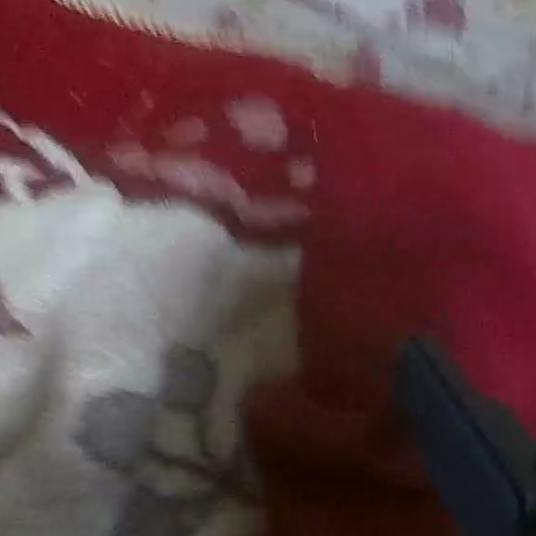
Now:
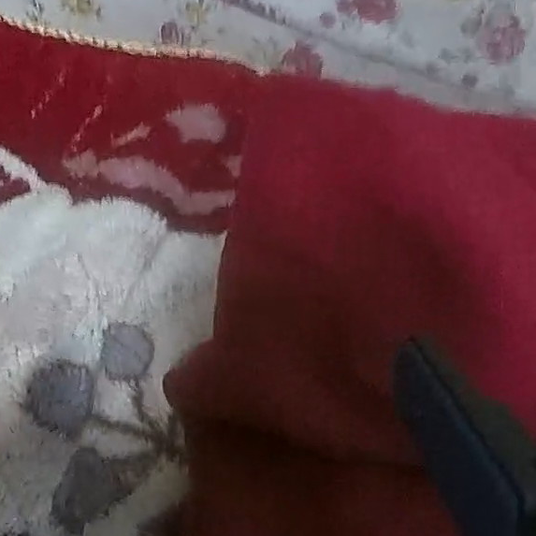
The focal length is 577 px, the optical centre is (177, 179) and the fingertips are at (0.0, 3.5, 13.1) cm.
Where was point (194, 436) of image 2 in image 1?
[266, 479]
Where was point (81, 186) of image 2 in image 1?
[132, 184]
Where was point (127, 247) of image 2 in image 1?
[187, 259]
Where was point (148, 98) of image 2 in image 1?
[202, 92]
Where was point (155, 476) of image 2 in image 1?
[217, 519]
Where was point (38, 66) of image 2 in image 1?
[83, 47]
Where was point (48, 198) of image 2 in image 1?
[94, 196]
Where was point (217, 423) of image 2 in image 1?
[291, 465]
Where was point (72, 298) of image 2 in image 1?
[127, 315]
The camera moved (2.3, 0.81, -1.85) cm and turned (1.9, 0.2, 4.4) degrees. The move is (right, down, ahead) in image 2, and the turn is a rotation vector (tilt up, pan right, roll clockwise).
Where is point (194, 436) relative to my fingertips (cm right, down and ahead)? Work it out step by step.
Same point in image 1: (266, 479)
Lens distortion: too large to triangulate
Depth by eye ≈ 14.9 cm
Right of the camera ≈ 0.5 cm
Down from the camera ≈ 7.1 cm
From the fingertips = (right, down, depth) - fingertips = (0.5, 7.1, 14.9) - (0.0, 3.5, 13.1) = (0.5, 3.6, 1.8) cm
Between the fingers? no
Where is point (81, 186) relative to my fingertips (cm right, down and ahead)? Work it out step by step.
Same point in image 1: (132, 184)
Lens distortion: small
Corrected for the turn = (132, 184) rotated by (-1.9, -0.2, -4.4) degrees = (131, 207)
Parallax in x = 131 - 81 = 50 px
Pixels from centre = 131 - 177 = -46 px
Depth = (focal length · move right - pixels from centre · move ahead) / parallax = (577 · 2.3 - (-46) · (-1.85)) / 50 = (1327.1 - 85.1) / 50 = 1242 / 50 = 24.8 cm
Right of the camera = (x - centre x) · depth / focal length = (81 - 177) · 24.8 / 577 = -4.1 cm
Down from the camera = (y - centre y) · depth / focal length = (186 - 179) · 24.8 / 577 = 0.3 cm
From the fingertips = (right, down, depth) - fingertips = (-4.1, 0.3, 24.8) - (0.0, 3.5, 13.1) = (-4.1, -3.2, 11.7) cm
Between the fingers? no
